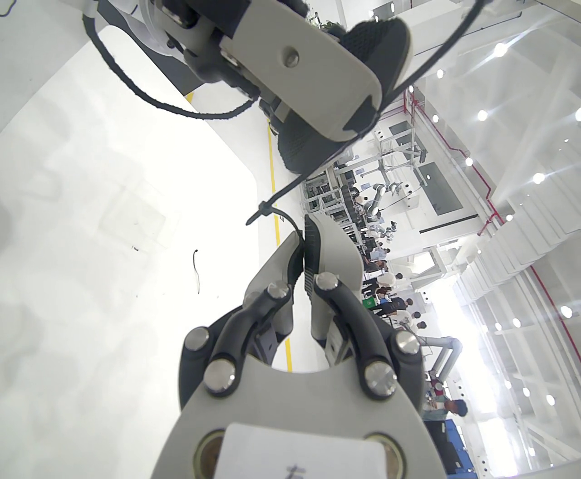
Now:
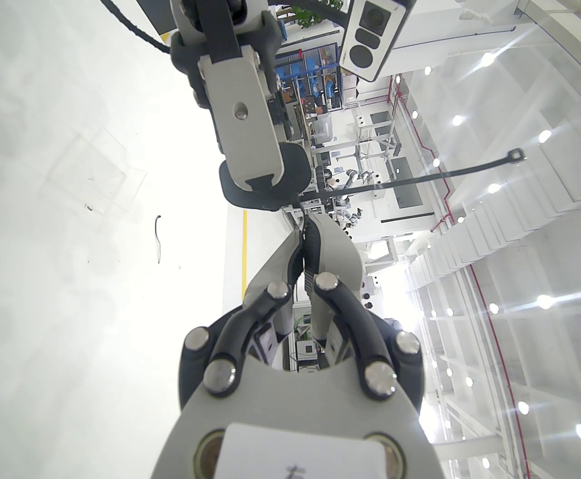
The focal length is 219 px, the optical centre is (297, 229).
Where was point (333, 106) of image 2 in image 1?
hidden
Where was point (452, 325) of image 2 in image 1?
[522, 337]
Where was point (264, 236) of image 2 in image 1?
hidden
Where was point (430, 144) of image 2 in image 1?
[459, 144]
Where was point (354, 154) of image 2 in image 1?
[378, 168]
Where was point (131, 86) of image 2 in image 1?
[164, 141]
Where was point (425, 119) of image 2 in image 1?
[447, 122]
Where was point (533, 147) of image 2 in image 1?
[572, 127]
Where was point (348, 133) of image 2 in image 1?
[369, 149]
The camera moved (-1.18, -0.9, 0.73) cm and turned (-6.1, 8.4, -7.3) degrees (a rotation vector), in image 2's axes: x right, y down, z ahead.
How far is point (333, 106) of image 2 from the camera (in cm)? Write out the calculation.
Match in image 1: hidden, so can't triangulate
Estimated depth: about 573.5 cm
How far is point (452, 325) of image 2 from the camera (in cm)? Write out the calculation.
Match in image 1: (522, 337)
Lens distortion: too large to triangulate
Estimated depth: about 572.2 cm
